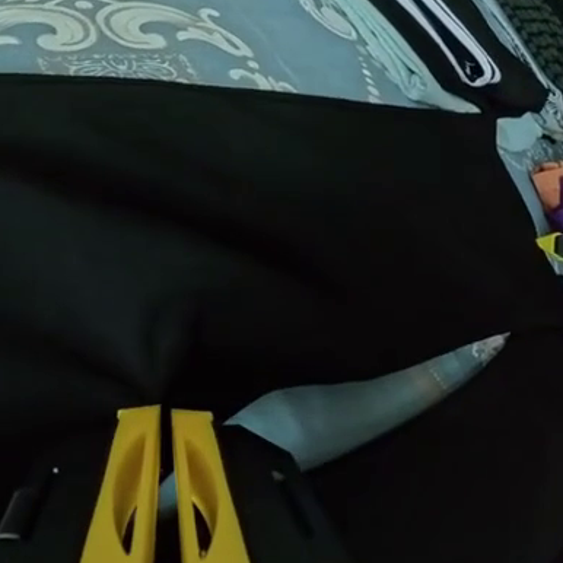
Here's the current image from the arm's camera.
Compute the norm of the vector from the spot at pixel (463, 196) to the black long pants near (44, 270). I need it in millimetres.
495 mm
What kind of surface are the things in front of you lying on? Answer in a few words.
A patterned blue bedspread
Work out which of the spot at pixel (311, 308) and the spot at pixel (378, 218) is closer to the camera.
the spot at pixel (311, 308)
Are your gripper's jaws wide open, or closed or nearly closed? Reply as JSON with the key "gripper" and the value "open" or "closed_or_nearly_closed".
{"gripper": "closed_or_nearly_closed"}
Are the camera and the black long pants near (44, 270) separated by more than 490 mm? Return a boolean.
false
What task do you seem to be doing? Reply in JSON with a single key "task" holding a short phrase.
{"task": "handling or folding clothes"}
